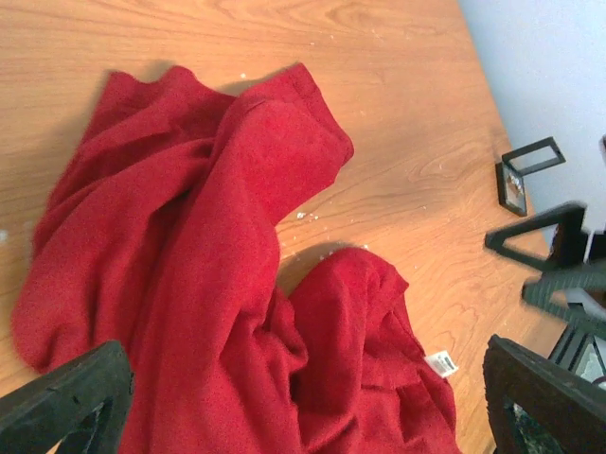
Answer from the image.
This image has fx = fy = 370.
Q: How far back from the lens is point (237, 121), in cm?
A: about 24.4cm
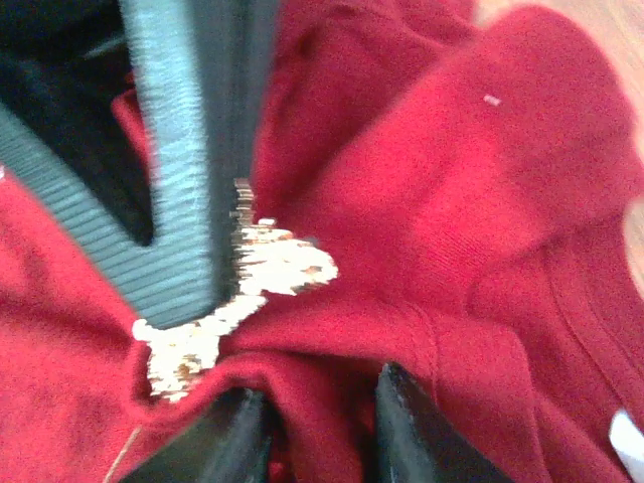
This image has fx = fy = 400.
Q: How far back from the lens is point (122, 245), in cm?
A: about 6.7cm
